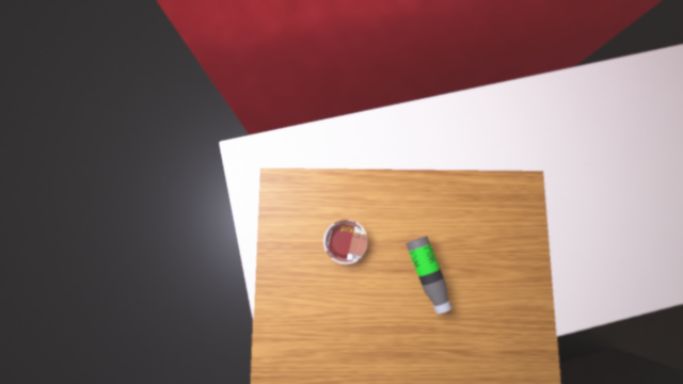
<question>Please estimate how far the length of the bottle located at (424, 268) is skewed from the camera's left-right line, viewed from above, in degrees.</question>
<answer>70</answer>
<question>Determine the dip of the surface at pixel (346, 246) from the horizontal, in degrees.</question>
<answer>0</answer>
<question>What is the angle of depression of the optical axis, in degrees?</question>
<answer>81</answer>
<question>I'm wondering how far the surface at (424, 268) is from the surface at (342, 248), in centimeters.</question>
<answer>15.4</answer>
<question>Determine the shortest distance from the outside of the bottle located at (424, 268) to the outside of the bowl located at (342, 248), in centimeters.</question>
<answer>7.1</answer>
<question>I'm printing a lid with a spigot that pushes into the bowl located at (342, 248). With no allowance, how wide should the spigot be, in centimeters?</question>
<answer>7.7</answer>
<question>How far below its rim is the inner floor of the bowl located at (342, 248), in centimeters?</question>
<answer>1.8</answer>
